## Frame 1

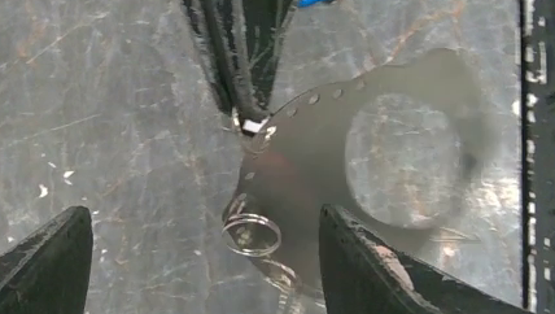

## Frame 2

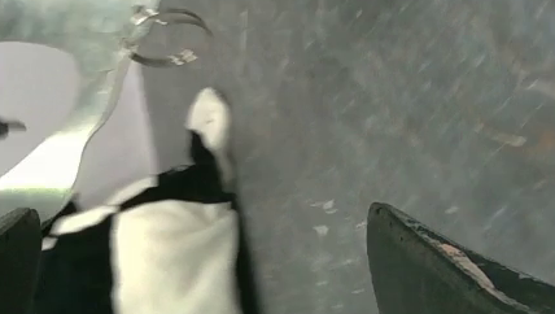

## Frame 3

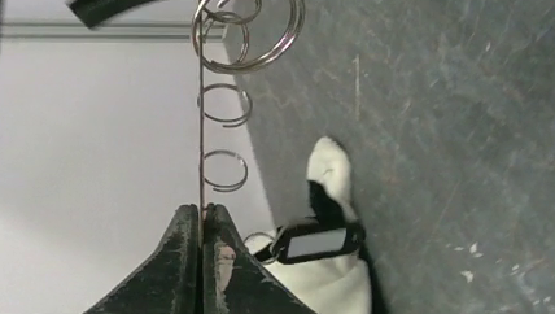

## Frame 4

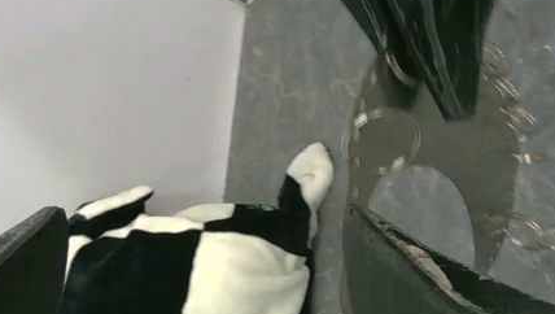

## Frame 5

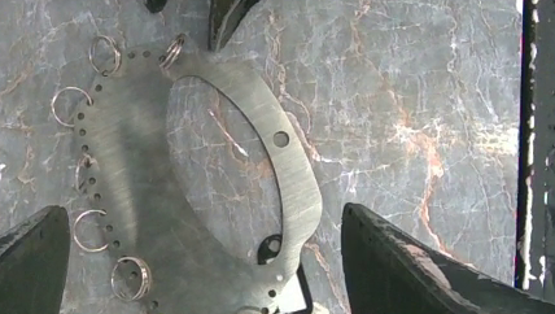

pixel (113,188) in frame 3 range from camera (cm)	84.4
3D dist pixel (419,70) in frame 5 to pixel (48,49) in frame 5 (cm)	21.5
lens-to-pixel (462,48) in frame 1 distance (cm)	41.7
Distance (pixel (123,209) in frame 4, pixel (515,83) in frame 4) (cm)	47.1
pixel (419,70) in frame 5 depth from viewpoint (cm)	32.6
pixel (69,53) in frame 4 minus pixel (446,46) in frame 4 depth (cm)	63.7
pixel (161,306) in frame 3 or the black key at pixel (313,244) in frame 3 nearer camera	pixel (161,306) in frame 3
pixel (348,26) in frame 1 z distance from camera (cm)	43.5
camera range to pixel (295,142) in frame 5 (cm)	31.5
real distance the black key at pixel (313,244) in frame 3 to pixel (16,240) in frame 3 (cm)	43.8
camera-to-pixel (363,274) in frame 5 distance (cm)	13.1
